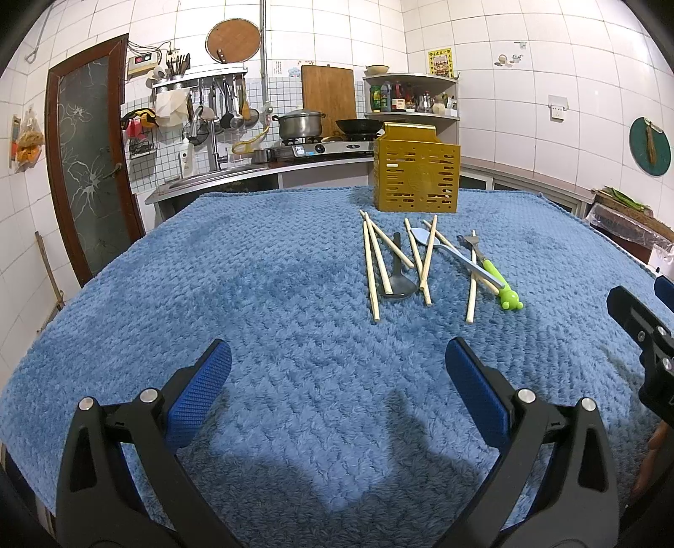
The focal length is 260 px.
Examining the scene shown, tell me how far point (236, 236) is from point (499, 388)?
0.383 metres

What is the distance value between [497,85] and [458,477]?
2104 mm

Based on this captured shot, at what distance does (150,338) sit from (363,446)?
0.195m

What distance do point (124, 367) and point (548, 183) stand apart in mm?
1440

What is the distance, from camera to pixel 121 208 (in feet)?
3.848

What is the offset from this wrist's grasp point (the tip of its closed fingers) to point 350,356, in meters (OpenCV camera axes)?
(0.009, 0.026, 0.042)

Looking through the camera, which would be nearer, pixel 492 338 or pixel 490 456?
pixel 490 456

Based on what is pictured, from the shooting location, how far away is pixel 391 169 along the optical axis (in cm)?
41.2

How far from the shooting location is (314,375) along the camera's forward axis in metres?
0.159

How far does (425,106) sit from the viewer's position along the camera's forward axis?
5.195ft

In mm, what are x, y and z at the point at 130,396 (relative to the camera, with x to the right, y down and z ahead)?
(-151, 93, 128)

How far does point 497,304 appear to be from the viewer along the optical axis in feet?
0.684

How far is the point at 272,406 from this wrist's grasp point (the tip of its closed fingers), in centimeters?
6.2

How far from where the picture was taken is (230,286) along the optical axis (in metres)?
0.254

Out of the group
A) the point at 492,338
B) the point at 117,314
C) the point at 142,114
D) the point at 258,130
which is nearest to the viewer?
the point at 492,338

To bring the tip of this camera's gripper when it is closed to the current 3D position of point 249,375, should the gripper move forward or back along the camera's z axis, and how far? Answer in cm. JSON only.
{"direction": "forward", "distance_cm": 2.7}

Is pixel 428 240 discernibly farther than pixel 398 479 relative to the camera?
Yes

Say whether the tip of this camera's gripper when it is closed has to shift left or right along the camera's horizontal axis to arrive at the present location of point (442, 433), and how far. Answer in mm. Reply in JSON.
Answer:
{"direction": "right", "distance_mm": 59}

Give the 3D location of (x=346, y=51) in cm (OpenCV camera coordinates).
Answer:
(7.1, -166.7, 148.3)

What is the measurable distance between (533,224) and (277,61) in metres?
1.757

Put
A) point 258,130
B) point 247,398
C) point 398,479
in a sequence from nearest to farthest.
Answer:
point 398,479 < point 247,398 < point 258,130

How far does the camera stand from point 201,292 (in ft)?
0.806

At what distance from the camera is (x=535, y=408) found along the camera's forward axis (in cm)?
5.3

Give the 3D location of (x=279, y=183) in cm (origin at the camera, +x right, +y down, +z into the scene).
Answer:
(-26.4, -39.2, 113.5)

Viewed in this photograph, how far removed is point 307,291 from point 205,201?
1.607ft

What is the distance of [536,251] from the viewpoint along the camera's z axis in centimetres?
30.3

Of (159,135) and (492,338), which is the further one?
(159,135)
